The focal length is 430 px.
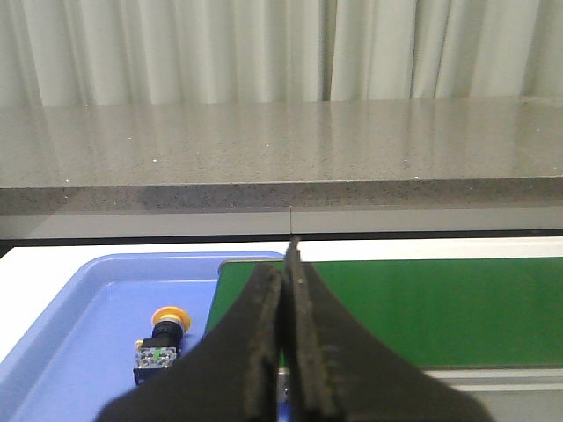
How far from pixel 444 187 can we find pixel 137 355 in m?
0.44

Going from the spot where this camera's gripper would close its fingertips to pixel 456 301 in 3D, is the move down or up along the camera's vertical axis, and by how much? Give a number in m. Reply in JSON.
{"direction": "down", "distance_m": 0.061}

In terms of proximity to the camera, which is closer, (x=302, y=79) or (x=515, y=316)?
(x=515, y=316)

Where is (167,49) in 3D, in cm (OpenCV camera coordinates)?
(-28.1, -35.3, 107.1)

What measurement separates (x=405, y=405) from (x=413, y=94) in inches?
46.81

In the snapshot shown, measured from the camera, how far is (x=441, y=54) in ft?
3.64

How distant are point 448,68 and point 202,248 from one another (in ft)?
2.77

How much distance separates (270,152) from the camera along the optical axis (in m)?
0.74

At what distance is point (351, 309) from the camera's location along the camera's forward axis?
1.259 feet

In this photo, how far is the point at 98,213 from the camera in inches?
24.29

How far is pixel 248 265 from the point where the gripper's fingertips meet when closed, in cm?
33.7

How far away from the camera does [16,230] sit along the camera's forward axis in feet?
2.06

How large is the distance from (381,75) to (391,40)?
8.4 cm

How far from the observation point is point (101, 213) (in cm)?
61.7

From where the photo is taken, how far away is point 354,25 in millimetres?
1046

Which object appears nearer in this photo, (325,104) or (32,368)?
(32,368)

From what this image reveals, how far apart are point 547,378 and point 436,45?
934 millimetres

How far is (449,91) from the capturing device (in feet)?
3.78

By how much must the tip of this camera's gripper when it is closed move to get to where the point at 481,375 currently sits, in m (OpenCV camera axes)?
(0.147, 0.101, 0.205)

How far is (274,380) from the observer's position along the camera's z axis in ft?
0.20

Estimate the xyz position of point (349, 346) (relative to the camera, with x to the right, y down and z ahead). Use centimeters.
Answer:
(1.1, 2.5, 7.0)

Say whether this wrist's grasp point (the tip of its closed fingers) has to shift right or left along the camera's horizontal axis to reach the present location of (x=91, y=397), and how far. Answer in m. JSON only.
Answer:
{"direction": "left", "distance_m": 0.164}

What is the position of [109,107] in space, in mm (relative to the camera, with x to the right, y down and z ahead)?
(-446, -222, 1128)

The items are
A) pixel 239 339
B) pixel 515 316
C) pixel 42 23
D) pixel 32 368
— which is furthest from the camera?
pixel 42 23

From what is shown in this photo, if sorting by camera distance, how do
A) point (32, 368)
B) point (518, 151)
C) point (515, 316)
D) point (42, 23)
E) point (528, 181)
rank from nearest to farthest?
1. point (515, 316)
2. point (32, 368)
3. point (528, 181)
4. point (518, 151)
5. point (42, 23)

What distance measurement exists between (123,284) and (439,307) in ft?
1.20

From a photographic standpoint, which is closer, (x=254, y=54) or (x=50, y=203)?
(x=50, y=203)
